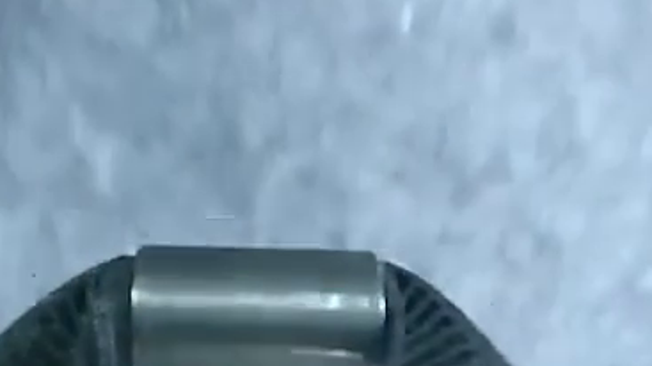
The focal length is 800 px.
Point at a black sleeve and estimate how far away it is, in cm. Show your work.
Position in the image: (258, 313)
Endpoints: (132, 308), (384, 313)
Apparent span = sqrt((384 - 132)^2 + (313 - 308)^2) = 252 px
Actual span ≈ 3.5 cm
Distance from the camera = focal length * actual span / apparent span = 800 * 3.5 / 252 = 11.1 cm
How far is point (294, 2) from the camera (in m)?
0.136
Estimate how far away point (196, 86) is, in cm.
13.9
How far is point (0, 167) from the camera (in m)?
0.141
